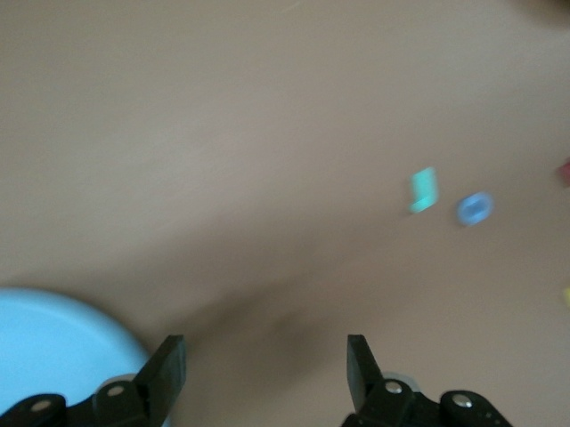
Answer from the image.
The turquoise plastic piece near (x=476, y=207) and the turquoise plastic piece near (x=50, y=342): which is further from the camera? The turquoise plastic piece near (x=476, y=207).
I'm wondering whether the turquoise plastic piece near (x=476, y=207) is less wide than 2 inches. Yes.
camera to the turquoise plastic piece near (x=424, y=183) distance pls 11.5 inches.
